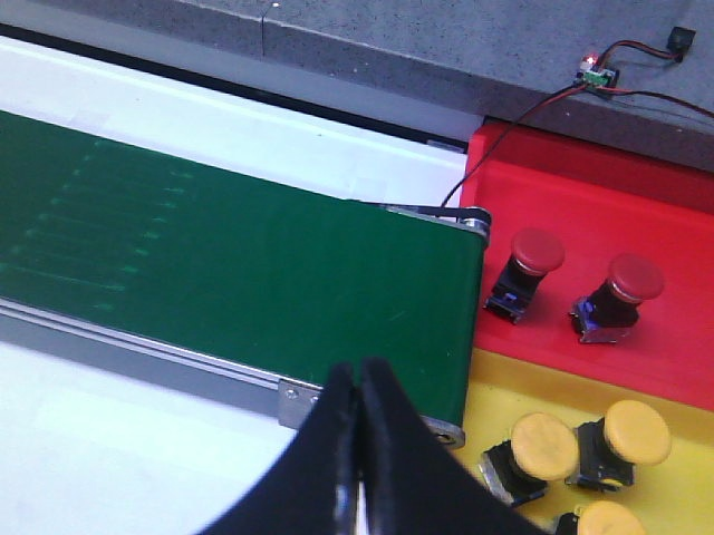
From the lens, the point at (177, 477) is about 35 centimeters away.
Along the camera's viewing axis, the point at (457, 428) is 32 centimeters out.
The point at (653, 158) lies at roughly 51 centimeters from the camera.
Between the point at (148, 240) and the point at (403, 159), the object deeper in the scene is the point at (403, 159).
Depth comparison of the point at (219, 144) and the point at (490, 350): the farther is the point at (219, 144).
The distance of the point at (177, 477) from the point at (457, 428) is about 18 centimeters.
